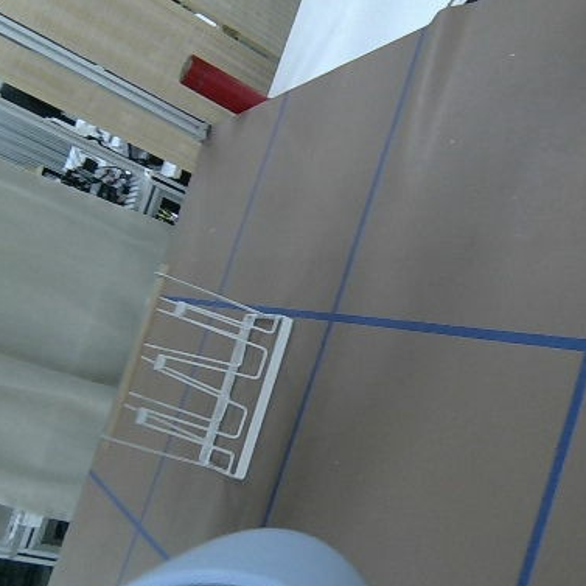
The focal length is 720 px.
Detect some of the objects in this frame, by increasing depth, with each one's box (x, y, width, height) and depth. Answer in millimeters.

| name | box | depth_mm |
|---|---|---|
| white wire dish rack | [104, 274, 188, 206] | 1122 |
| red cylinder | [180, 54, 87, 59] | 1421 |

